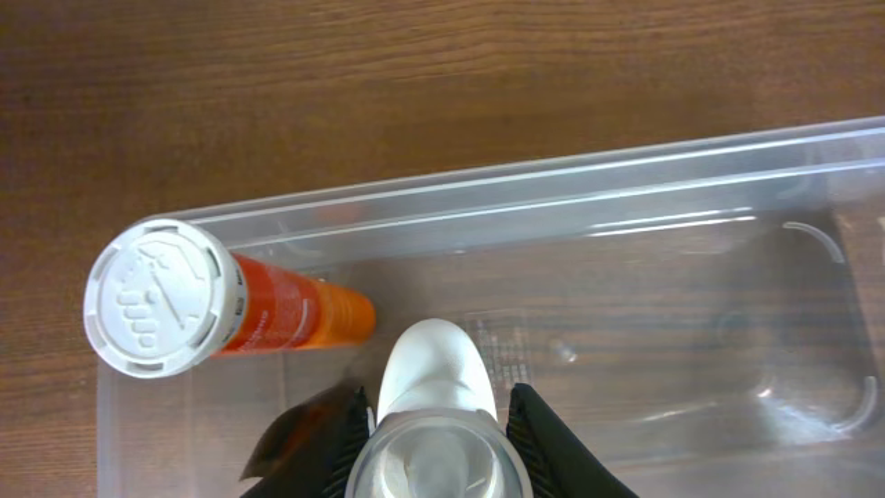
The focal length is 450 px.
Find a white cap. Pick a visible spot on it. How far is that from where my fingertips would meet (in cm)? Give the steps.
Where the fingertips would meet: at (439, 408), depth ≈ 9.5 cm
White cap: at (161, 323), depth ≈ 9.4 cm
Forward = object depth − fingertip depth = 9.4 − 9.5 = -0.1 cm
Right of the fingertips ≈ -5.8 cm
Down from the fingertips ≈ -1.8 cm
Distance = √(forward² + right² + down²) = √((-0.1)² + (-5.8)² + (-1.8)²) = 6.1 cm
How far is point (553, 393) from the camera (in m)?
0.221
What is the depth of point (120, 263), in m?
0.098
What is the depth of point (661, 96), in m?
0.242
